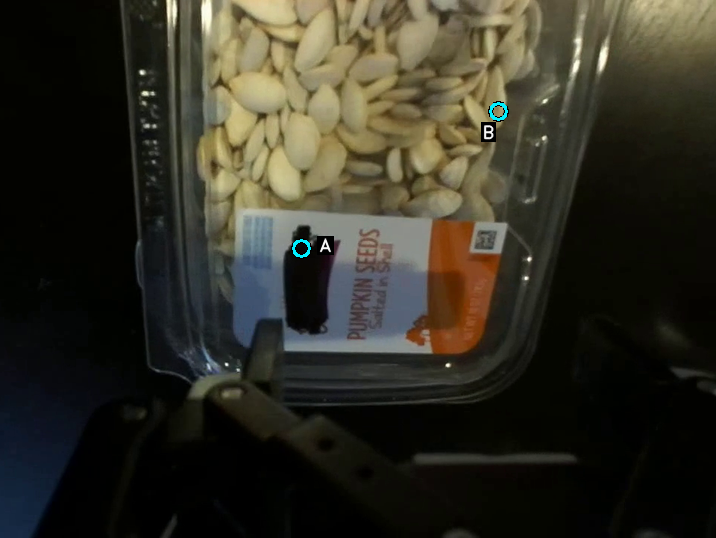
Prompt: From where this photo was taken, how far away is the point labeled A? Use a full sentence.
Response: Relative to the camera, the point labeled A sits at a depth of 7.2 inches.

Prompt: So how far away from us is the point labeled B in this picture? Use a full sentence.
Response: In this image, the depth of the point labeled B is roughly 8.1 inches.

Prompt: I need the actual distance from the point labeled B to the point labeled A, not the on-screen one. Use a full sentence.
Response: As the crow flies, the point labeled B to the point labeled A is 3.6 inches.

